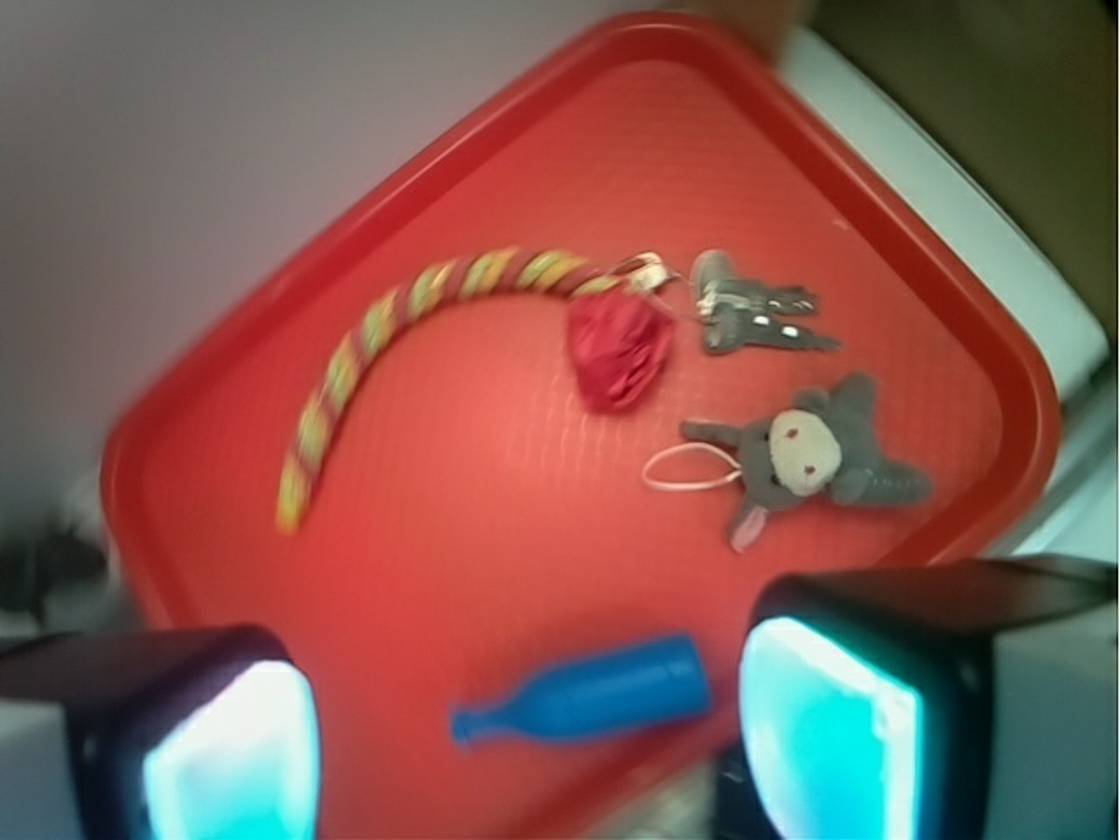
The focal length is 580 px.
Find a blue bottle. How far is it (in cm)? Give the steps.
Pixel: (588, 693)
Opposite edges: (451, 734), (706, 670)
Span in the image = sqrt((706 - 451)^2 + (734 - 670)^2) = 263 px
True span ≈ 11.5 cm
Distance from the camera = focal length * true span / span in the image = 580 * 11.5 / 263 = 25.4 cm
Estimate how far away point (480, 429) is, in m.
0.280
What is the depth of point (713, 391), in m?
0.264
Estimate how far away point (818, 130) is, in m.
0.258
